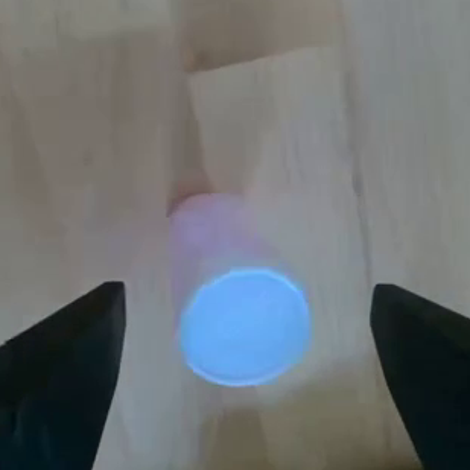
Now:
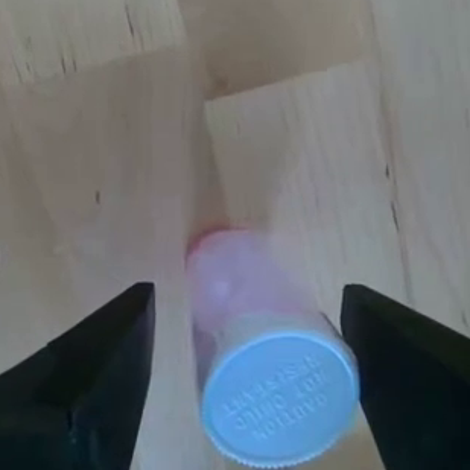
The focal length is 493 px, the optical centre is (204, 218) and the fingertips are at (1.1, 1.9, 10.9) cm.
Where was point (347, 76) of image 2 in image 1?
[316, 58]
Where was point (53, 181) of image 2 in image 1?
[47, 142]
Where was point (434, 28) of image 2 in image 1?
[395, 16]
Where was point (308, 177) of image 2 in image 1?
[281, 150]
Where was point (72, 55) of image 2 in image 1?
[66, 27]
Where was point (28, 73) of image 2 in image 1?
[23, 39]
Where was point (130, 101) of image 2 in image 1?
[119, 72]
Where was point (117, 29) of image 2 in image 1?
[111, 8]
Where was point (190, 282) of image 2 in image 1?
[172, 238]
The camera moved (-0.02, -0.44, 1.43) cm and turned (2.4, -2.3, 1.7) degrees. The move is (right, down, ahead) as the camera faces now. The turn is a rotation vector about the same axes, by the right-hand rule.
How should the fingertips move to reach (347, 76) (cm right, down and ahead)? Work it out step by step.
In image 1: (316, 58)
Lens distortion: small
Without the rotation = (316, 58) rotated by (-2.4, 2.3, -1.7) degrees = (331, 76)
Shift in x = 331 - 347 = -16 px
Pixels from centre = 331 - 204 = 127 px
Depth = (focal length * move right - pixels from centre * move ahead) / shift = (493 * (-0.02) - 127 * 1.43) / (-16) = (-9.86 - 181.61) / (-16) = -191.47 / (-16) = 12.0 cm
Right of the camera = (x - centre x) * depth / focal length = (347 - 204) * 12.0 / 493 = 3.5 cm
Down from the camera = (y - centre y) * depth / focal length = (76 - 218) * 12.0 / 493 = -3.5 cm
From the fingertips = (right, down, depth) - fingertips = (3.5, -3.5, 12.0) - (1.1, 1.9, 10.9) = (2.4, -5.4, 1.1) cm
Between the fingers? no
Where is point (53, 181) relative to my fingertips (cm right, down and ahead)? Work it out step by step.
In image 1: (47, 142)
Lens distortion: small
Without the rotation = (47, 142) rotated by (-2.4, 2.3, -1.7) degrees = (67, 168)
Shift in x = 67 - 53 = 14 px
Pixels from centre = 67 - 204 = -137 px
Depth = (focal length * move right - pixels from centre * move ahead) / shift = (493 * (-0.02) - (-137) * 1.43) / 14 = (-9.86 - (-195.91)) / 14 = 186.05 / 14 = 13.3 cm
Right of the camera = (x - centre x) * depth / focal length = (53 - 204) * 13.3 / 493 = -4.1 cm
Down from the camera = (y - centre y) * depth / focal length = (181 - 218) * 13.3 / 493 = -1.0 cm
From the fingertips = (right, down, depth) - fingertips = (-4.1, -1.0, 13.3) - (1.1, 1.9, 10.9) = (-5.2, -2.9, 2.4) cm
Between the fingers? no
